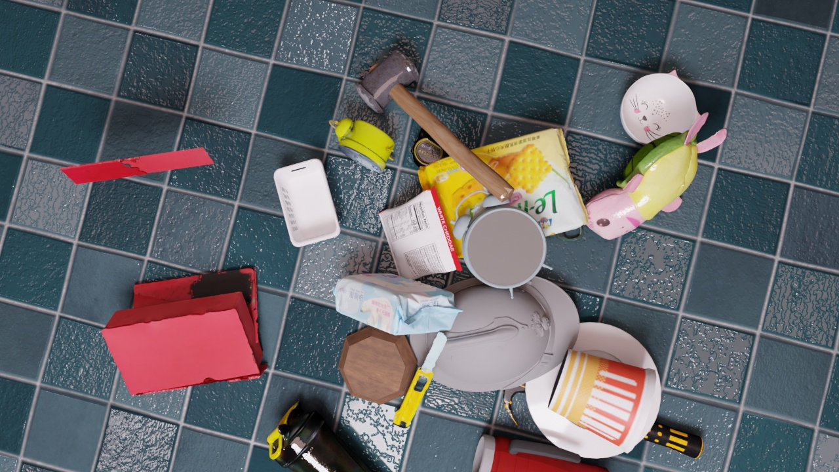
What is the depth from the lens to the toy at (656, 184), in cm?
91.0
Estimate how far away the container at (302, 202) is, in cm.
97.5
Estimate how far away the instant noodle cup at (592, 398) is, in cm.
87.5
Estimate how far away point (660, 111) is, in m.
0.93
